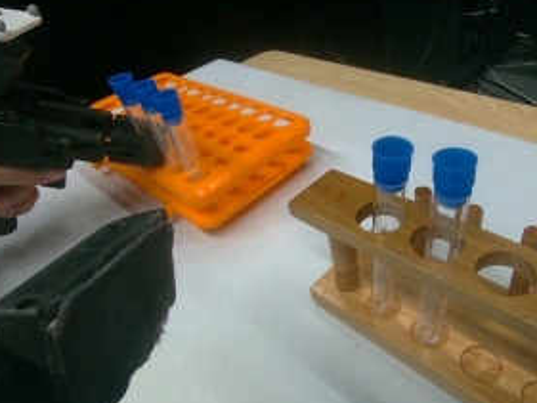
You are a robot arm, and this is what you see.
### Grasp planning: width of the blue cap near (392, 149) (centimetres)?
About 1.4 cm.

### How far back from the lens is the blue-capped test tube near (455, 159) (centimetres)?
About 15.3 cm.

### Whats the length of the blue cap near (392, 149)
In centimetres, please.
About 2.2 cm.

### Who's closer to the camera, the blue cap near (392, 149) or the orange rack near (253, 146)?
The blue cap.

